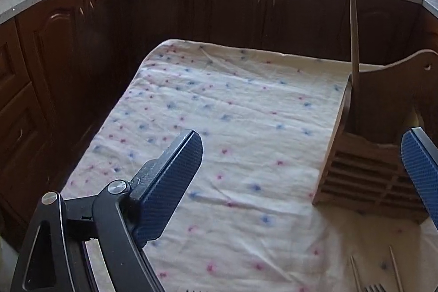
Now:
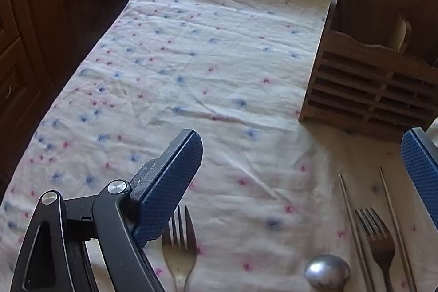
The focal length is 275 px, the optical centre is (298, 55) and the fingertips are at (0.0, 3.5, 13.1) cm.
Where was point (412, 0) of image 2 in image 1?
[425, 86]
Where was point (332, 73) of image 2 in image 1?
[344, 168]
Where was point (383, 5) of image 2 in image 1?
[396, 93]
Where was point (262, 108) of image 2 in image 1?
[276, 193]
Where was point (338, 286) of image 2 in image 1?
out of view
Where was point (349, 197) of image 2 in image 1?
[359, 276]
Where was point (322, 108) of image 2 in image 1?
[335, 195]
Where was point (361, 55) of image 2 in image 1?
[374, 154]
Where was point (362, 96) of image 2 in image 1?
[374, 185]
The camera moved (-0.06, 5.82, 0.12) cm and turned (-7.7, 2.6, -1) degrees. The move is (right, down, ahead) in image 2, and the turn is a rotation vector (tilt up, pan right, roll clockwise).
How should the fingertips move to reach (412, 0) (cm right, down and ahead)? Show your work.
In image 1: (425, 86)
Lens distortion: too large to triangulate
Estimated depth ≈ 26.5 cm
Right of the camera ≈ 11.9 cm
Down from the camera ≈ -5.7 cm
Offset = (right, down, depth) - fingertips = (11.9, -5.7, 26.5) - (0.0, 3.5, 13.1) = (11.9, -9.2, 13.4) cm
Would closing now pinch that exact spot? no
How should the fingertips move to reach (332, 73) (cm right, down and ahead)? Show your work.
In image 1: (344, 168)
Lens distortion: too large to triangulate
Estimated depth ≈ 25.8 cm
Right of the camera = (x - centre x) * depth / focal length = (332 - 298) * 25.8 / 275 = 3.2 cm
Down from the camera = (y - centre y) * depth / focal length = (73 - 55) * 25.8 / 275 = 1.7 cm
Offset = (right, down, depth) - fingertips = (3.2, 1.7, 25.8) - (0.0, 3.5, 13.1) = (3.2, -1.8, 12.7) cm
Would closing now pinch that exact spot? no
